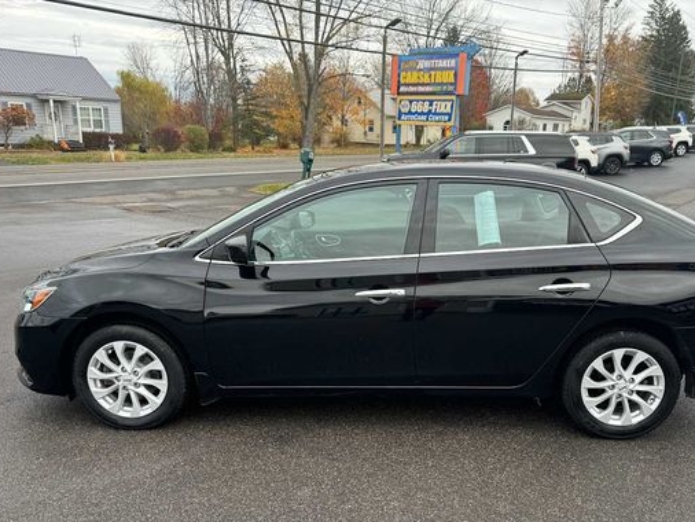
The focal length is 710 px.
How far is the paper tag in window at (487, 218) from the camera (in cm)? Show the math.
Edges: (482, 191), (490, 246)
Physical size ≈ 33.1 cm
Size in the image = sqrt((490 - 482)^2 + (246 - 191)^2) = 56 px
Distance from the camera = focal length * physical size / size in the image = 710 * 33.1 / 56 = 419.7 cm
